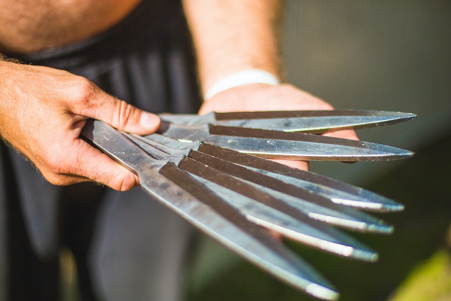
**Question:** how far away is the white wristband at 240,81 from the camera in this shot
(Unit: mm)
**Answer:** 351 millimeters

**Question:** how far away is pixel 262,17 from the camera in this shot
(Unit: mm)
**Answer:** 400 millimeters

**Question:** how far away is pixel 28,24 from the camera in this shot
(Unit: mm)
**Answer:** 286 millimeters

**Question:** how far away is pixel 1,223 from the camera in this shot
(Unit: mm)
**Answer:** 290 millimeters

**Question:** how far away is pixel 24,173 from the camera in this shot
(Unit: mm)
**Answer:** 314 millimeters

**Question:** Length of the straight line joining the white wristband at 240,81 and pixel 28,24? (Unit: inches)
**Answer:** 6.9 inches

